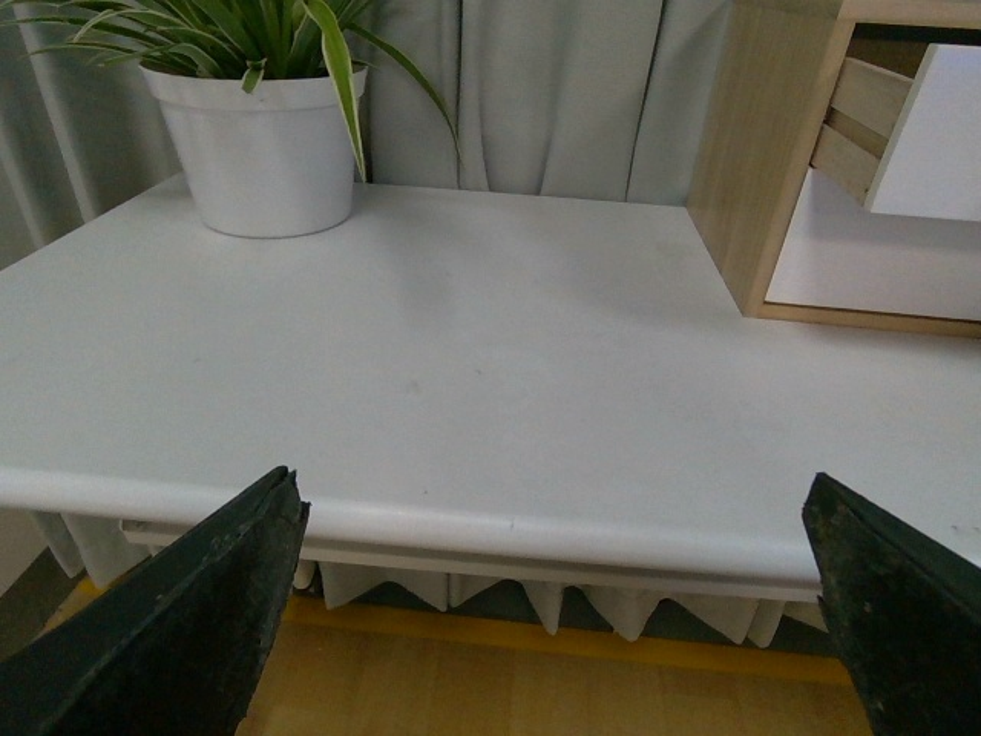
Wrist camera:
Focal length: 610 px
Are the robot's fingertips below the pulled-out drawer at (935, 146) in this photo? Yes.
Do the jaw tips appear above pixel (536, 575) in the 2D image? Yes.
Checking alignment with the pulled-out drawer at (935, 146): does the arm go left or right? Hmm, right.
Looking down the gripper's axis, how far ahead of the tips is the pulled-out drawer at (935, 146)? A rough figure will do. 24 cm along the approach axis.
